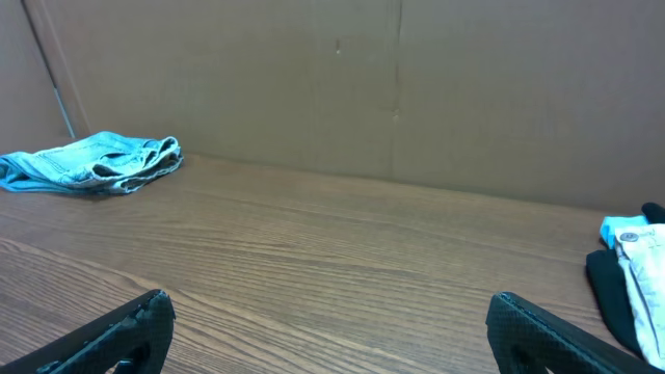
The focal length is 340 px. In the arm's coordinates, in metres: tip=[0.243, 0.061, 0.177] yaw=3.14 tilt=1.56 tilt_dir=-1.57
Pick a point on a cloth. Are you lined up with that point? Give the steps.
Cloth: at (606, 276)
Spot straight below the gripper: below the image
Offset right in the image ≈ 0.308 m
Offset up in the image ≈ 0.223 m
Image right, in the arm's axes = (cos(yaw), sin(yaw)) = (cos(3.14), sin(3.14)) = (-1.000, 0.002)
Image up, in the arm's axes = (-sin(yaw), cos(yaw)) = (-0.002, -1.000)
Move = offset right × image right + offset up × image up = 0.308 × (-1.000, 0.002) + 0.223 × (-0.002, -1.000) = (-0.308, -0.222) m
Target = tip + move = (0.243, 0.061) + (-0.308, -0.222) = (-0.065, -0.161) m
Length of the move = √((-0.308)² + (-0.222)²) = 0.380 m
Lined up (within 0.02 m)? 0.380 ≥ 0.02, so no
